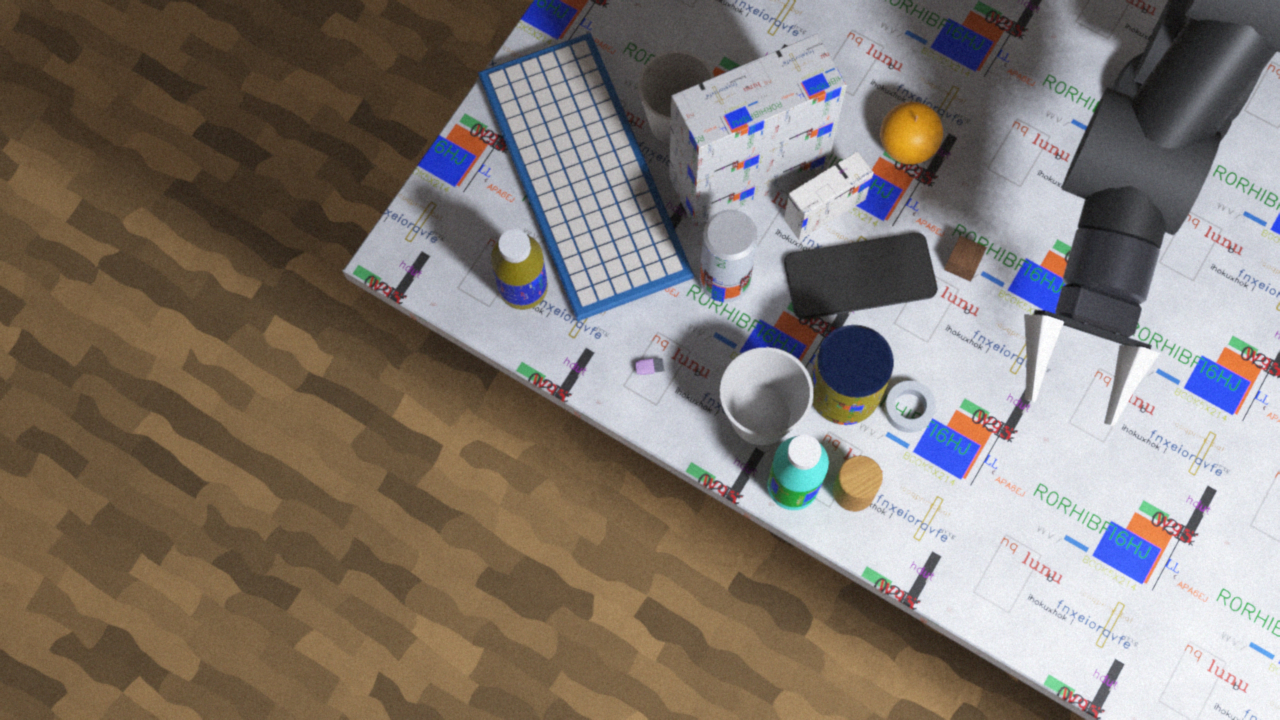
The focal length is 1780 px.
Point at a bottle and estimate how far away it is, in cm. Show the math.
Location: (519, 270)
Edges: (495, 275), (544, 263)
Size in pixels = √((544 - 495)² + (275 - 263)²) = 50 px
Actual size ≈ 5.0 cm
Depth = focal length · actual size / size in pixels = 1780 · 5.0 / 50 = 178.0 cm
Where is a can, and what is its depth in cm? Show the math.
Location: (728, 255)
Edges: (702, 254), (753, 258)
Size in pixels = √((753 - 702)² + (258 - 254)²) = 51 px
Actual size ≈ 5.0 cm
Depth = focal length · actual size / size in pixels = 1780 · 5.0 / 51 = 174.5 cm
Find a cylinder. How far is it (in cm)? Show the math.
Location: (857, 483)
Edges: (845, 508), (870, 458)
Size in pixels = √((870 - 845)² + (508 - 458)²) = 56 px
Actual size ≈ 5.8 cm
Depth = focal length · actual size / size in pixels = 1780 · 5.8 / 56 = 184.4 cm
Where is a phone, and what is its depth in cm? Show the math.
Location: (860, 275)
Edges: (789, 287), (931, 264)
Size in pixels = √((931 - 789)² + (287 - 264)²) = 144 px
Actual size ≈ 15.1 cm
Depth = focal length · actual size / size in pixels = 1780 · 15.1 / 144 = 186.7 cm
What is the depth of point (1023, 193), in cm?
188.2
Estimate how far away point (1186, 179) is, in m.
1.522
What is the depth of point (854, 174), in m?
1.809
